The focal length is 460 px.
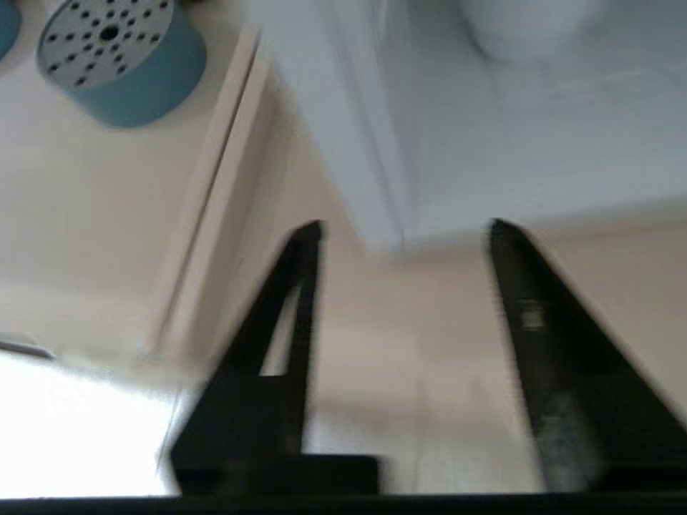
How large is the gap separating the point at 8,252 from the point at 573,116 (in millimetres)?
427

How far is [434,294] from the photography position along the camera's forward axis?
279 millimetres

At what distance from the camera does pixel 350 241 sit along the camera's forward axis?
0.306 meters

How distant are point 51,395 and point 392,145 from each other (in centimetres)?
30.8

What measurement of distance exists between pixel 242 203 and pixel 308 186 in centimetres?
4.8

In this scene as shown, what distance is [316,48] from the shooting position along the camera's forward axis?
135 millimetres

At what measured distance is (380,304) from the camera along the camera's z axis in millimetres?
286

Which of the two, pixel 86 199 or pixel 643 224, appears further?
pixel 86 199

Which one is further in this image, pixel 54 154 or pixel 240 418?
pixel 54 154

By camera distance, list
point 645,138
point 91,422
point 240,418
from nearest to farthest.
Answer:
point 240,418 < point 645,138 < point 91,422

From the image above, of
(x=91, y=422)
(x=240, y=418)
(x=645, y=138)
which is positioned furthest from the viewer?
(x=91, y=422)

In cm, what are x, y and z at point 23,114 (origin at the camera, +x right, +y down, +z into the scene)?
(-30.3, -13.6, 44.7)

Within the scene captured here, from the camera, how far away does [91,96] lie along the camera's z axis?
37.0 centimetres

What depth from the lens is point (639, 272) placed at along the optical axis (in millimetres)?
251

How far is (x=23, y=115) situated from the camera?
44.6 centimetres

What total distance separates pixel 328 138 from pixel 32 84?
43.0 centimetres

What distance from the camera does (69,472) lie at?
12.30 inches

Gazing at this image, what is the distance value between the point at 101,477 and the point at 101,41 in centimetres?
33.0

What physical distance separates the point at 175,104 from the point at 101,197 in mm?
97

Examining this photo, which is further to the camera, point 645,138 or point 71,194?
point 71,194

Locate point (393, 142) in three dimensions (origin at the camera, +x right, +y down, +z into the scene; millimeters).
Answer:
(20, -47, 189)

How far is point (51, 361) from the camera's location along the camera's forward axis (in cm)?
34.4

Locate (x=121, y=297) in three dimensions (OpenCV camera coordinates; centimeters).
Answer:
(-16.0, 2.9, 33.9)
